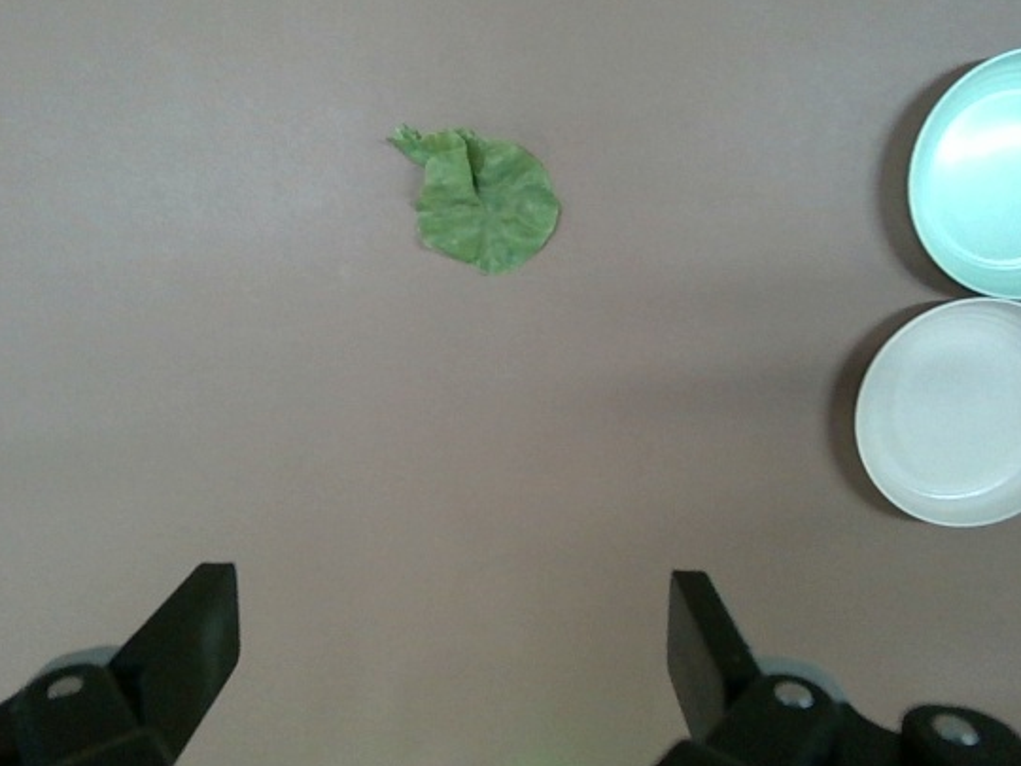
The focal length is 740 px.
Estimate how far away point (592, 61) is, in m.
0.59
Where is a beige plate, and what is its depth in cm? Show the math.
Position in the image: (972, 415)
Endpoints: (973, 299), (973, 526)
Apparent size = 526 - 299 = 227 px
Actual size ≈ 19.9 cm
Distance from the camera = focal length * actual size / apparent size = 740 * 19.9 / 227 = 64.9 cm
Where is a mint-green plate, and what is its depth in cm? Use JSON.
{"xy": [1012, 169], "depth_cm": 59.6}
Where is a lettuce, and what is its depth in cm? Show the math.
Position in the image: (486, 205)
Endpoints: (463, 129), (503, 271)
Apparent size = sqrt((503 - 463)^2 + (271 - 129)^2) = 148 px
Actual size ≈ 11.9 cm
Distance from the camera = focal length * actual size / apparent size = 740 * 11.9 / 148 = 59.5 cm
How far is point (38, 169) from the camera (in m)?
0.60
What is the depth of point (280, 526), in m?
0.65
